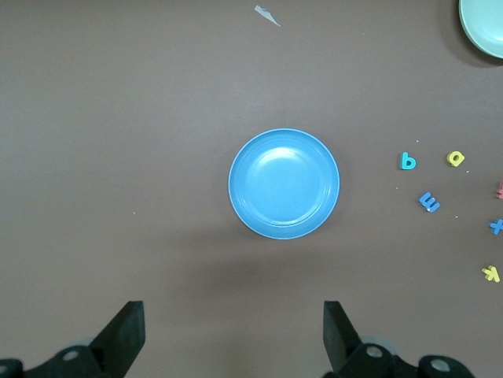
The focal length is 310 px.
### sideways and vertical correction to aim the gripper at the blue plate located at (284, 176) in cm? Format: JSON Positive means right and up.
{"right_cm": 6.4, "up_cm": 5.6}

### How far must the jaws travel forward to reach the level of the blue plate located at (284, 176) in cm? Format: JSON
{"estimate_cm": 39.8}

